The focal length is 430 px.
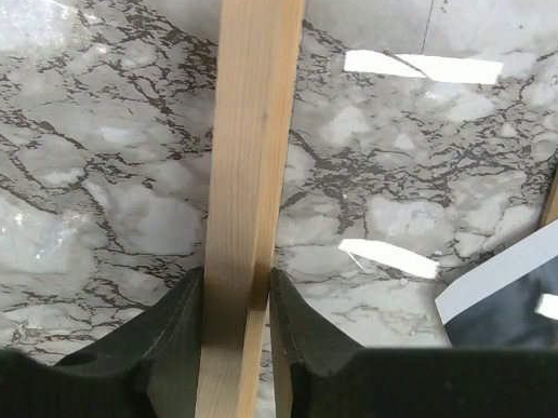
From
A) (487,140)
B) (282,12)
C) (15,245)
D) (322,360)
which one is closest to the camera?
(322,360)

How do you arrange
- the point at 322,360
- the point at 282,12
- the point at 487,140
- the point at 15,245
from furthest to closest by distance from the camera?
the point at 487,140, the point at 15,245, the point at 282,12, the point at 322,360

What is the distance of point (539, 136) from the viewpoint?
0.164 metres

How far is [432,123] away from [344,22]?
0.047 m

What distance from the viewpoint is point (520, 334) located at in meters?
0.193

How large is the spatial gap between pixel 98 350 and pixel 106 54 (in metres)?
0.084

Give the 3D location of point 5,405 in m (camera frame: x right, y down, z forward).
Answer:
(-0.023, 0.017, 0.034)

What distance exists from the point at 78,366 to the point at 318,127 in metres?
0.103

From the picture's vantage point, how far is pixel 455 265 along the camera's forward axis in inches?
6.93

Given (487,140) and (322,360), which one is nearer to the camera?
(322,360)

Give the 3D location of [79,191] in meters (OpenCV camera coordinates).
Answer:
(-0.063, -0.005, 0.130)

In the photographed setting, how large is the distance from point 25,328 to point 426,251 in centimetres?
15.2

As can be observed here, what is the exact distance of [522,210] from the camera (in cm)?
17.5

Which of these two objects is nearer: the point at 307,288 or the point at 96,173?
the point at 96,173

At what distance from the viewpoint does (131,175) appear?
0.132 meters

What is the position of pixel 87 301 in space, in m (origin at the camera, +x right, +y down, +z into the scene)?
(-0.067, 0.032, 0.143)

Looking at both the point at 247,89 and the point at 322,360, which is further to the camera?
the point at 247,89

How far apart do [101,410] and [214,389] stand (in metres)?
0.108

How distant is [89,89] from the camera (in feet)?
0.398

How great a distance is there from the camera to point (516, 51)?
0.150 metres

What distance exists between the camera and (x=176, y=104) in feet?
0.422

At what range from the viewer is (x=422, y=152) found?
0.155 metres

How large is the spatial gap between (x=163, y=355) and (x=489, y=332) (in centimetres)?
16.1
